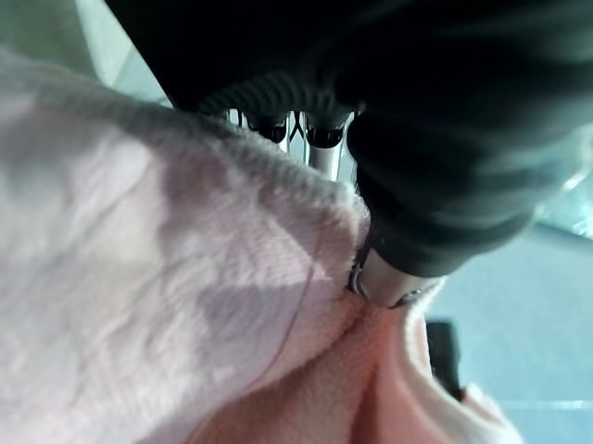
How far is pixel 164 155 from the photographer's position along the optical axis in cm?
11.8

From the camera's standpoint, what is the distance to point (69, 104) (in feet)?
0.365

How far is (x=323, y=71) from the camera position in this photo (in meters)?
0.060

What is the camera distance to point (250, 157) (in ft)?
0.393

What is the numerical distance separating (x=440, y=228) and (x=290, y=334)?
85 millimetres

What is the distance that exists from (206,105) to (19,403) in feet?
0.386

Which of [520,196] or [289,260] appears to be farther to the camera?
[289,260]

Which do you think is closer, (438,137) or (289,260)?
(438,137)

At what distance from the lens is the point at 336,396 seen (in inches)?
5.12

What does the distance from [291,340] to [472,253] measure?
0.083m

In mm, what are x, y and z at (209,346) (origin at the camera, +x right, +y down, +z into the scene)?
(-38, 44, 120)

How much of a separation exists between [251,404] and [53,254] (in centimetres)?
10.4

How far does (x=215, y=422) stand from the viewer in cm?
13.5

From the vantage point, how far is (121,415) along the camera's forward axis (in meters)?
0.114

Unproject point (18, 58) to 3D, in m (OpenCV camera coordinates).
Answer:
(-0.112, -0.072, 0.112)

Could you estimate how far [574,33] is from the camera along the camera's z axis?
36 mm

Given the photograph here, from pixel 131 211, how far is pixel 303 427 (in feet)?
0.390

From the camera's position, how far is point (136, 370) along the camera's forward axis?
112 millimetres

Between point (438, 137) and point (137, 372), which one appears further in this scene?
point (137, 372)

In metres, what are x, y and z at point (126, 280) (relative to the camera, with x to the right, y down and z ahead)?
(-0.070, 0.016, 0.117)
